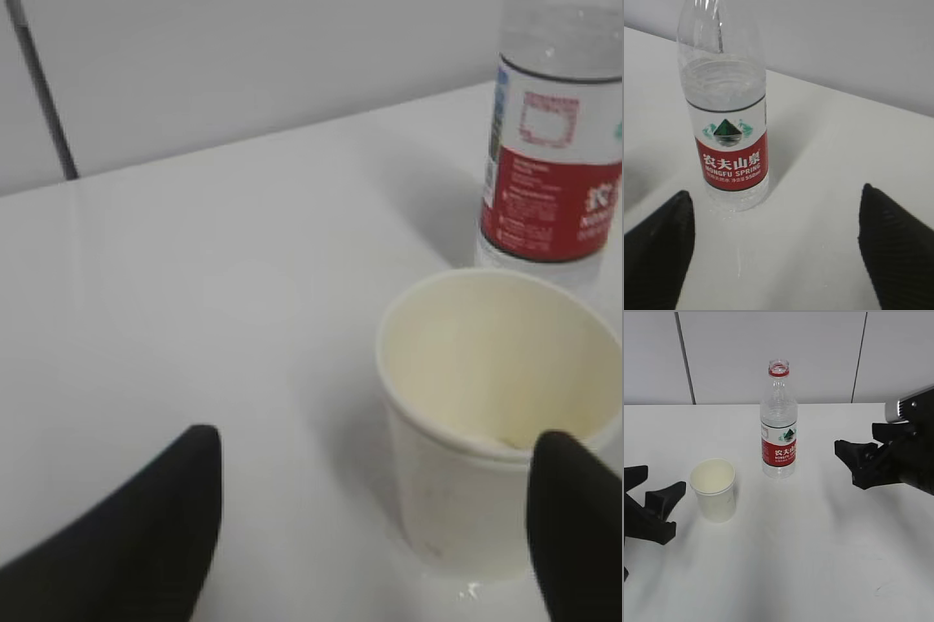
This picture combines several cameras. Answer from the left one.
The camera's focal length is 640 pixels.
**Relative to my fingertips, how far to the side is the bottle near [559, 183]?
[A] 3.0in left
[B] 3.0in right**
[B]

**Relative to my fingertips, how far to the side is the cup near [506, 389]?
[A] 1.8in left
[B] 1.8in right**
[B]

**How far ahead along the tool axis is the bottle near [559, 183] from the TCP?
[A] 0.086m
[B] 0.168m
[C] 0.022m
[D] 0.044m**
[B]

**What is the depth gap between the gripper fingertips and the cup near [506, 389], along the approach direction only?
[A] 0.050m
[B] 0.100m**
[B]

